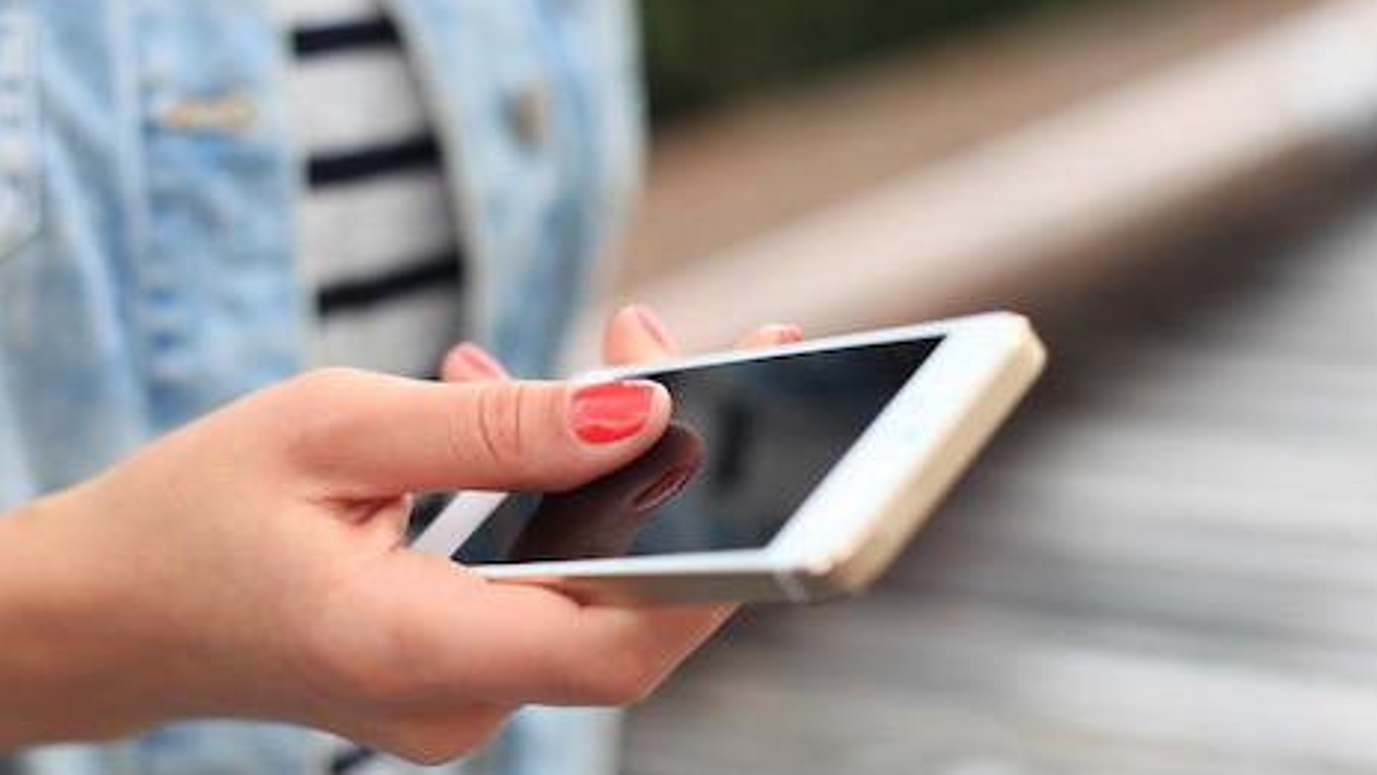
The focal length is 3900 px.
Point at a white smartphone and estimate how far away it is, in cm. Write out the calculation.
Pixel: (767, 473)
Opposite edges: (422, 550), (1040, 372)
Apparent span = sqrt((1040 - 422)**2 + (550 - 372)**2) = 643 px
True span ~ 11.0 cm
Distance from the camera = focal length * true span / apparent span = 3900 * 11.0 / 643 = 66.7 cm
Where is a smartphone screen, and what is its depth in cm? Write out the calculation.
Pixel: (716, 458)
Opposite edges: (461, 559), (936, 345)
Apparent span = sqrt((936 - 461)**2 + (559 - 345)**2) = 521 px
True span ~ 9.1 cm
Distance from the camera = focal length * true span / apparent span = 3900 * 9.1 / 521 = 68.1 cm
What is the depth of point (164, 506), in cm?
69.7
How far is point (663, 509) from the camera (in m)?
0.674
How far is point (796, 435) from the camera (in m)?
0.686
